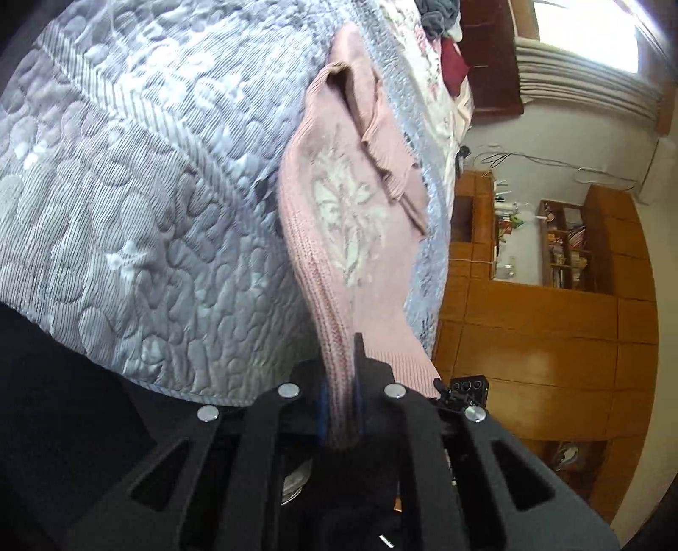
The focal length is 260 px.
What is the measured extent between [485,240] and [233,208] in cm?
221.9

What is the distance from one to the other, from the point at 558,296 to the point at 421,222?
5.717 ft

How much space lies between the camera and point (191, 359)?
0.522 ft

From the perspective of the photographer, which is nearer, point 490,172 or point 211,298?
point 211,298

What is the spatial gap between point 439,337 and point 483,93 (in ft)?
6.26

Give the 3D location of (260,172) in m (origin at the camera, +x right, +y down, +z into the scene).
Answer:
(-0.064, -0.084, 0.188)

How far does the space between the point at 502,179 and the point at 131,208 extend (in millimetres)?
2951

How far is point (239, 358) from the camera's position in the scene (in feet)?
0.70

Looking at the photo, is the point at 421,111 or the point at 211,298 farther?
the point at 421,111

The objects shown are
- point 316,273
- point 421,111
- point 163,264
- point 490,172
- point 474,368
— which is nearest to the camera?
point 316,273

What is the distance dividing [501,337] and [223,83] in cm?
196.6

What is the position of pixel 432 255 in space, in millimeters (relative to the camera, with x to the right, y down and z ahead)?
(288, -71, 778)

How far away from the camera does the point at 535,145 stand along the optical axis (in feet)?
5.46

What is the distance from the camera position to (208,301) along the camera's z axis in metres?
0.17

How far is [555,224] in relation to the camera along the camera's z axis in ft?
6.75

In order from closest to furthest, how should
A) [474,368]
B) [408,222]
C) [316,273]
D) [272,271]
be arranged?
[316,273]
[272,271]
[408,222]
[474,368]

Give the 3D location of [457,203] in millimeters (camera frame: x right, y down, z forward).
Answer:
(1124, -721, 2258)

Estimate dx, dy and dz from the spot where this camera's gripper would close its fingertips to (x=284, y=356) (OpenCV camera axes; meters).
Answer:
(-0.062, 0.051, 0.142)

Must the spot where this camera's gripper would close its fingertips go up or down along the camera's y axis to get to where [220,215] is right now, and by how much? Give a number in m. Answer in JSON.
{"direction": "up", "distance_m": 0.079}

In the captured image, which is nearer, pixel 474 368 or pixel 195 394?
pixel 195 394

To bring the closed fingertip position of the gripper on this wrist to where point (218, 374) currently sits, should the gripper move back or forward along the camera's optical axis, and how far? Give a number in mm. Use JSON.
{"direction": "forward", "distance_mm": 58}

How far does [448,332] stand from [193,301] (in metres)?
1.87

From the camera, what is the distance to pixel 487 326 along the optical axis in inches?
64.86

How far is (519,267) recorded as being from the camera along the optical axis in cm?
225.8

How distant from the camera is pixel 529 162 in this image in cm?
186.1

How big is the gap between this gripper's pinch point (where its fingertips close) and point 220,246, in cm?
11.5

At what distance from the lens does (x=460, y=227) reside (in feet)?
7.03
